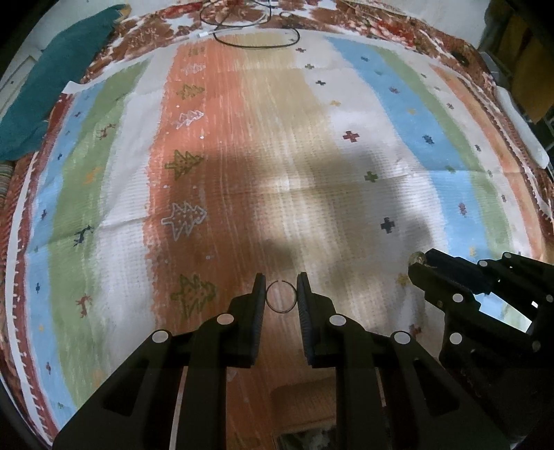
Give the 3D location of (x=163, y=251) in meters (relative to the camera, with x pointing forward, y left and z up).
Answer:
(0.168, 0.104, -0.020)

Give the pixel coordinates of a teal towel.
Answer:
[58, 83]

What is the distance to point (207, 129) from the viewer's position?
21.5cm

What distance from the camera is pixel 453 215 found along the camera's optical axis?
20.5 centimetres

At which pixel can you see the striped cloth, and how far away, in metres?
[222, 172], 0.198 metres

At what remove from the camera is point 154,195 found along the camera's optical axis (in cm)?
18.4

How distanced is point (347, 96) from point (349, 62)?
134 millimetres

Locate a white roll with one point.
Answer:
(519, 127)

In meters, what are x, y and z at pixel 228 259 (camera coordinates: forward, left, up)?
(0.174, 0.044, -0.026)

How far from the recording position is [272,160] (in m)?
0.21

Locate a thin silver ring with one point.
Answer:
(281, 296)

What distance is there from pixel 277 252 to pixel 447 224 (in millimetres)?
207

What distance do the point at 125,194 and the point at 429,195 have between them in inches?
13.63

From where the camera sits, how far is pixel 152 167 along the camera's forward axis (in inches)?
7.64

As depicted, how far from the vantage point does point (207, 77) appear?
0.25m

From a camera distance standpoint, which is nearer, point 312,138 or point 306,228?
point 306,228

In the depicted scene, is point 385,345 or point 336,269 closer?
point 385,345

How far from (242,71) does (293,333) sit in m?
0.34

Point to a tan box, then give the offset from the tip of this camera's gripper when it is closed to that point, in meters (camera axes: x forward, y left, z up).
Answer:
(305, 401), offset (0.009, -0.021, -0.115)

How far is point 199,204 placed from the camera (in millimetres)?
185

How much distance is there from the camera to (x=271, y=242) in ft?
0.60

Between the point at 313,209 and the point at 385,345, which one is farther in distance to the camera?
the point at 313,209
